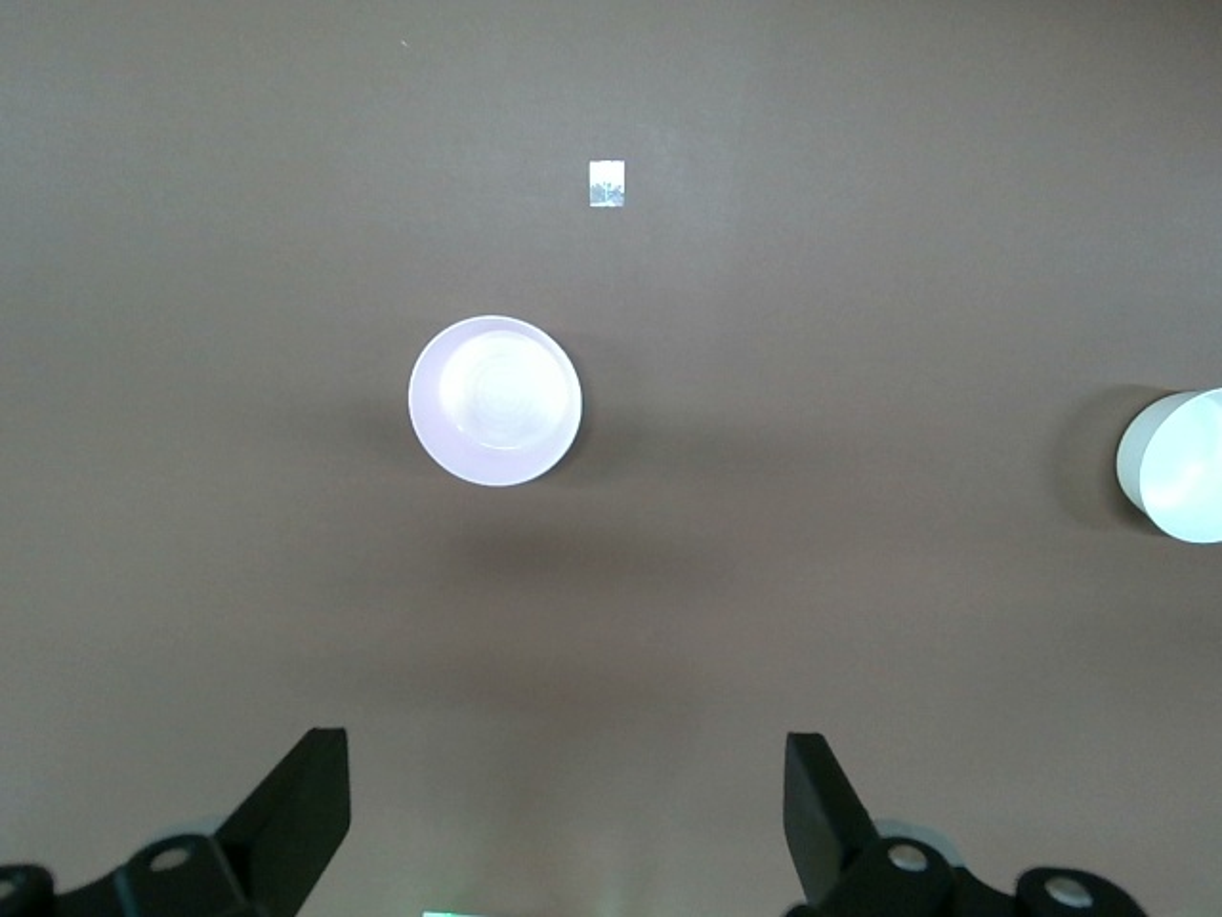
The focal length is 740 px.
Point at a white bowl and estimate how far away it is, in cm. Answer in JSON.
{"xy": [1180, 465], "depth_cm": 55.1}
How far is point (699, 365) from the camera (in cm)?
55.4
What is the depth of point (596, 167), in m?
0.52
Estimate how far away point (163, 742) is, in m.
0.63
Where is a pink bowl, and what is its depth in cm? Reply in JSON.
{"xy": [495, 402], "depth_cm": 55.8}
